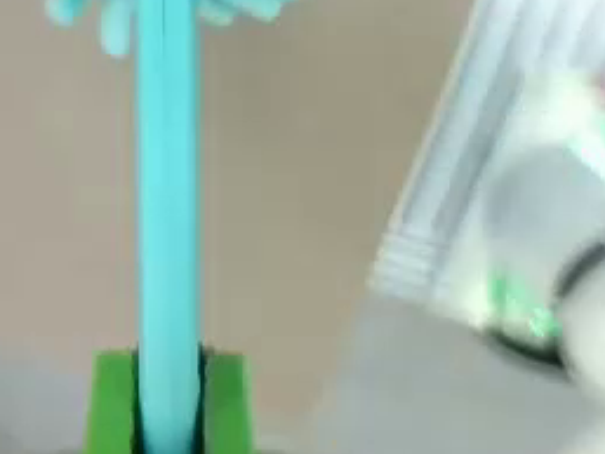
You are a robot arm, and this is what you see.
how far away is the spot at pixel <486, 231> from the camera in this shot
Use centimeters. A rough figure will do. Tell me briefly.
Looks like 74 centimetres.
How far away does the spot at pixel <580, 245> sit from the point where this was shot? Use centimeters. A rough figure will do. Tell me briefly.
Looks like 58 centimetres.
Need the closer of the spot at pixel <104, 109> and the spot at pixel <436, 187> to the camera. Answer in a sentence.
The spot at pixel <104, 109> is nearer the lens.
What's the camera's distance to the spot at pixel <288, 382>? Use centimeters. A rough figure will do. Tell me briefly.
Approximately 65 centimetres.
Looking at this photo, what's the depth of the spot at pixel <314, 257>? Use centimeters. A rough figure will do. Tell me briefly.
Around 61 centimetres.
At what distance from the camera does the spot at pixel <227, 403> appear? Use centimeters. A rough figure will do. Answer in a sentence.
It's roughly 13 centimetres from the lens.
Give the 3D distance separating the spot at pixel <580, 245> and the spot at pixel <227, 403>. Use centimeters. A rough figure will do. Tell me briefly.
Around 49 centimetres, point to point.
